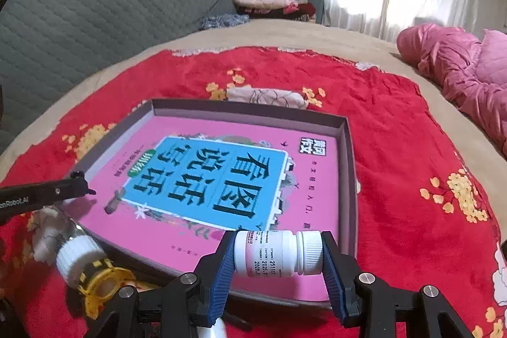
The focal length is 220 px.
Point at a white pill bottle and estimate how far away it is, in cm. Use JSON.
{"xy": [278, 253], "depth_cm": 10.2}
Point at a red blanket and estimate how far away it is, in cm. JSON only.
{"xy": [408, 135], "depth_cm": 30.9}
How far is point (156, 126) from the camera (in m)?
0.283
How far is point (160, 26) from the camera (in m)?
0.772
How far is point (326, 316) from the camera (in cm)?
13.2
